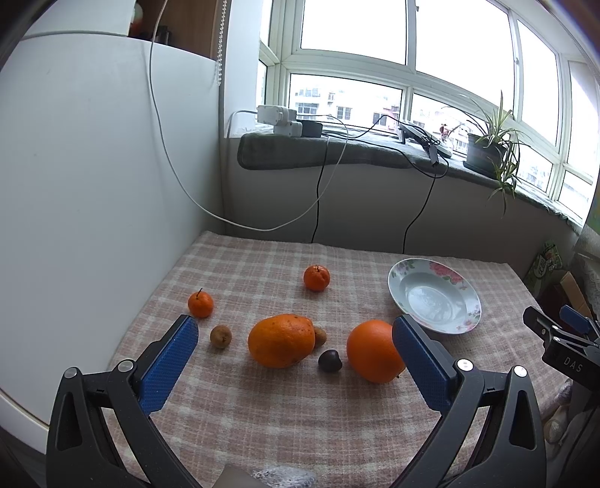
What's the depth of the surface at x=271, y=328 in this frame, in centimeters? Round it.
22 cm

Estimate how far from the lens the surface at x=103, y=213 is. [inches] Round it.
8 in

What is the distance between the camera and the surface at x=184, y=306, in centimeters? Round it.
31 cm

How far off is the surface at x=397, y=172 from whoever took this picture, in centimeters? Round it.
50 cm

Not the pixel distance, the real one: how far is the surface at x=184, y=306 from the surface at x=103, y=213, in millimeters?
180 mm

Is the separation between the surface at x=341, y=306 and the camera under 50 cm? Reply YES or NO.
YES

